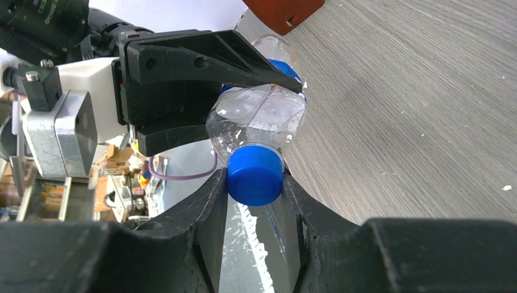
Is the bottle farther than 30 millimetres from the gripper's fingertips by straight-line distance? Answer in JSON.
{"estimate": true}

On screen, must the bottle move down or up to reach the blue cap near (255, 170)? Answer in JSON.
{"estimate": "down"}

